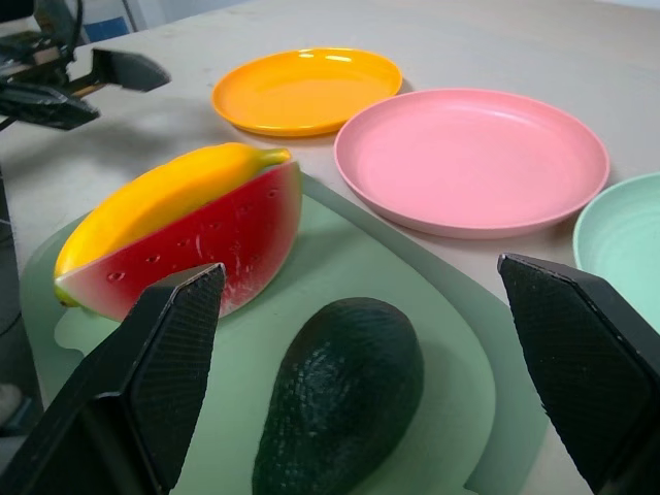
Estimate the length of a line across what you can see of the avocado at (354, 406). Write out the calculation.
Real size ≈ 5.4 cm
Opposite edges: (274, 386), (411, 421)
Size in pixels = √((411 - 274)² + (421 - 386)²) = 141 px
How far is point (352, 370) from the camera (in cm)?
14.5
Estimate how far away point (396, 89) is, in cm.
40.4
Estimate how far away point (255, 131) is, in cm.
37.9
